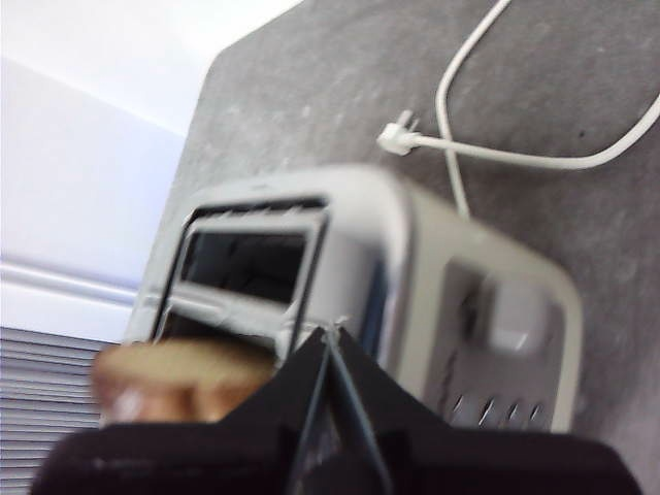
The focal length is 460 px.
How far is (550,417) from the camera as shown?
9.70 inches

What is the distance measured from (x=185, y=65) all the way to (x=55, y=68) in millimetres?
357

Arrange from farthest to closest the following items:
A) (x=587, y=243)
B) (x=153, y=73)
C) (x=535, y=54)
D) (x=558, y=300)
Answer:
(x=153, y=73) → (x=535, y=54) → (x=587, y=243) → (x=558, y=300)

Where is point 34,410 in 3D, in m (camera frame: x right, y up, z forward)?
(-0.862, -0.468, 1.322)

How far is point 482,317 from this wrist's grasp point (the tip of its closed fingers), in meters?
0.084

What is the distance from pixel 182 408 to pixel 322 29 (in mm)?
593

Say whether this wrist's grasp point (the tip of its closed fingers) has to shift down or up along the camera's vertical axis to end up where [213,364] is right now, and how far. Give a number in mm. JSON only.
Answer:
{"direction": "down", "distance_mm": 33}

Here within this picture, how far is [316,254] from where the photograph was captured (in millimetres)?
209

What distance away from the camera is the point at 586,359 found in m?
0.285

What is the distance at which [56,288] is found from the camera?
128.5 centimetres

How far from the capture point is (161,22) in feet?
2.882

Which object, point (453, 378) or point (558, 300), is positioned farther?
point (558, 300)

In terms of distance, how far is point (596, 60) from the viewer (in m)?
0.333

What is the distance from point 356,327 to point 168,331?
0.175 metres

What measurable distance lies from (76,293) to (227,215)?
48.83 inches

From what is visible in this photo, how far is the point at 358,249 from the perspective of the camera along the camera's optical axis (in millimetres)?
191

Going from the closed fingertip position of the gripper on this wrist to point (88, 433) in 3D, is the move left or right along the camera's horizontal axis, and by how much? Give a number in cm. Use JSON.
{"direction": "left", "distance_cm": 3.0}

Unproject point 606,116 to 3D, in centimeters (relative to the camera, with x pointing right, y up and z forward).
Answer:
(18.1, 8.8, 31.5)

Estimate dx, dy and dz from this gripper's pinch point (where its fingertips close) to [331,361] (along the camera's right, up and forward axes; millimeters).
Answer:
(-1, -1, -24)

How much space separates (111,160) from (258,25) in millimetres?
625

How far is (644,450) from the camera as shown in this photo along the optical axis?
0.251 meters

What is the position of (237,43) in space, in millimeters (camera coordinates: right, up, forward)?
(-193, 388, 895)

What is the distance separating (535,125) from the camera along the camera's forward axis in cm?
35.5

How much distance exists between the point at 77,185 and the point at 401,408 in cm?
133.6

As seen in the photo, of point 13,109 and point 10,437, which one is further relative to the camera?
point 10,437

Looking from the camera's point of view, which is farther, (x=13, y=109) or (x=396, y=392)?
(x=13, y=109)

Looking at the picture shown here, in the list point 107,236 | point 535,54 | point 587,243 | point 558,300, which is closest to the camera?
point 558,300
